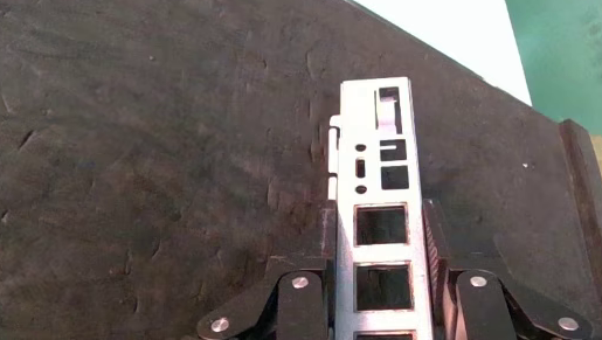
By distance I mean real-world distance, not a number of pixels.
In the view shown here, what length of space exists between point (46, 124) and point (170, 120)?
35 mm

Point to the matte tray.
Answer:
[64,162]

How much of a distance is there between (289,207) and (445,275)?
0.069 meters

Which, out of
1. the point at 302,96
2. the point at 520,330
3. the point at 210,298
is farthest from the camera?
the point at 302,96

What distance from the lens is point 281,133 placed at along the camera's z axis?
19.1cm

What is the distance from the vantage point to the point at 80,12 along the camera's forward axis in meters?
0.167

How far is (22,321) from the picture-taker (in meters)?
0.121

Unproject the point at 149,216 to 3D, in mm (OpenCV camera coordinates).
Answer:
(-43, 14, 150)

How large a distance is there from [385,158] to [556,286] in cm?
14.5

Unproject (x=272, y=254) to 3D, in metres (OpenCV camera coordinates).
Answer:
(-0.009, 0.028, 0.166)

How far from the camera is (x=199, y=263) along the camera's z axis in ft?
0.494

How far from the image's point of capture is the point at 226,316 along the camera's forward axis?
11.1cm

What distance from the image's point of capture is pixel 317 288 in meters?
0.117

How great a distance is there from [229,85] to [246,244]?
0.194ft

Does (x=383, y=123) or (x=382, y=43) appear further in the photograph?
(x=382, y=43)

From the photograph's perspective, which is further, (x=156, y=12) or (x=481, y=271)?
(x=156, y=12)

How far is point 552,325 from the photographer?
0.329 ft

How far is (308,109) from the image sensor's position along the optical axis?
0.204 m
